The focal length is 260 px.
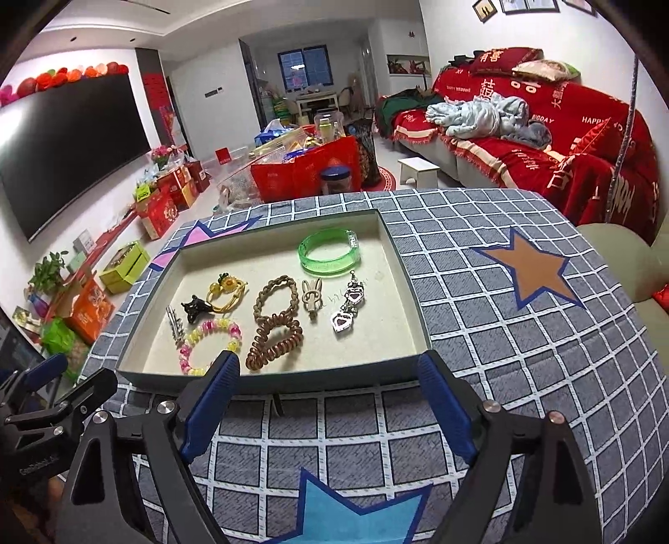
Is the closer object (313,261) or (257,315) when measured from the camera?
(257,315)

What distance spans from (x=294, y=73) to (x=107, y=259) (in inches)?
217.78

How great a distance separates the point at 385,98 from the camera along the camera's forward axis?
2.18 meters

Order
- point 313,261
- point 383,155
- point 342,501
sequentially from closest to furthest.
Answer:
1. point 342,501
2. point 313,261
3. point 383,155

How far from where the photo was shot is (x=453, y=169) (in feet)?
4.41

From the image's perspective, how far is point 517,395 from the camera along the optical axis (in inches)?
5.82

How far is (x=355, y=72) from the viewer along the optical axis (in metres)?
4.30

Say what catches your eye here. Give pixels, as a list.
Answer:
- brown coil tie (274, 341)

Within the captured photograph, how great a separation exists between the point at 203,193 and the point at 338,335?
9.430 ft

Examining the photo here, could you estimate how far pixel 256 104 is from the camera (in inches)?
145.16

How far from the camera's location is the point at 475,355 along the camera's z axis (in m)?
0.18

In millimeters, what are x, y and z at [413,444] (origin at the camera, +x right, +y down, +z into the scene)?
(59, 108, 145)

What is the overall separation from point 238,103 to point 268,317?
4.87m

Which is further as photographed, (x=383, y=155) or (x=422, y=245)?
(x=383, y=155)

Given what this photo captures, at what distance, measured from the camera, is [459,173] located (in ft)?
4.26

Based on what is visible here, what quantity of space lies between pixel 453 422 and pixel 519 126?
1.71 m

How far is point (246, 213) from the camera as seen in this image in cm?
45.1

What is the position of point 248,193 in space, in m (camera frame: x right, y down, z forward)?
(-0.267, -0.310, 0.801)
